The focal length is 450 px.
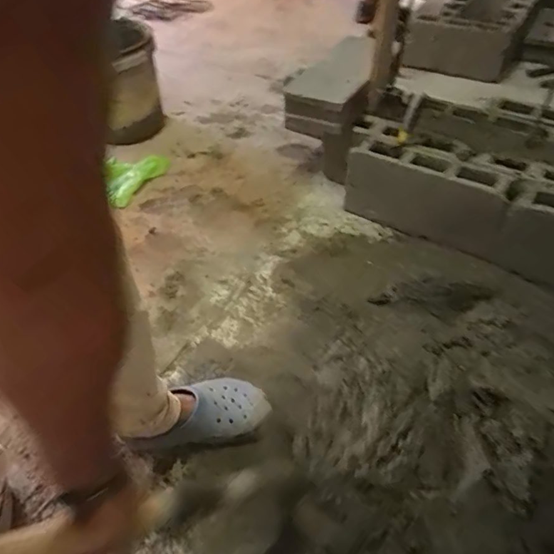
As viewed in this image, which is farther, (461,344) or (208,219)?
(208,219)

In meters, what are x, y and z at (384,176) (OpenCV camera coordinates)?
(0.276, -0.259, 1.152)

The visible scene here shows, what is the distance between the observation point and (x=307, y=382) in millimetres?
889

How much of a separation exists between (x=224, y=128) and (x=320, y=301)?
83.7cm

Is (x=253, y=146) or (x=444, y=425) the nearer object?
(x=444, y=425)

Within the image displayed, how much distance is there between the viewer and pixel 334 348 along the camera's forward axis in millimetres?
928

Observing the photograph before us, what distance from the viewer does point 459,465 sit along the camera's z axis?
0.711 meters

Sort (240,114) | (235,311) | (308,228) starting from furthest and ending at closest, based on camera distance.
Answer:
1. (240,114)
2. (308,228)
3. (235,311)

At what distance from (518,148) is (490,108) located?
16.4 cm

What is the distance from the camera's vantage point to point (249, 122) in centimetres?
158.6

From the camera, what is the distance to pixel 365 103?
1.223 m

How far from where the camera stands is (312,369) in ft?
3.090

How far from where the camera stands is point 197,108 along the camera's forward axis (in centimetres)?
168.7

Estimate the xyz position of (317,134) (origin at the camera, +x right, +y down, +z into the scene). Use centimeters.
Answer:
(13.1, -46.5, 145.1)

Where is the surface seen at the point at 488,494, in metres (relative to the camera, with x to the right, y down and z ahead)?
(0.319, 0.328, 0.693)

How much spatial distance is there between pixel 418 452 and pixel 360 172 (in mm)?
726

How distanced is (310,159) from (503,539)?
1133 millimetres

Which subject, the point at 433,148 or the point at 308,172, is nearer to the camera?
the point at 433,148

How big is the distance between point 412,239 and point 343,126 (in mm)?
349

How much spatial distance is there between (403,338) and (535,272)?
1.306 feet

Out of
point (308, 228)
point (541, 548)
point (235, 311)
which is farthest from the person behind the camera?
point (308, 228)

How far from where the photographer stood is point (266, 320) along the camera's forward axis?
1050 millimetres

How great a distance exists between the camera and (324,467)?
0.709m
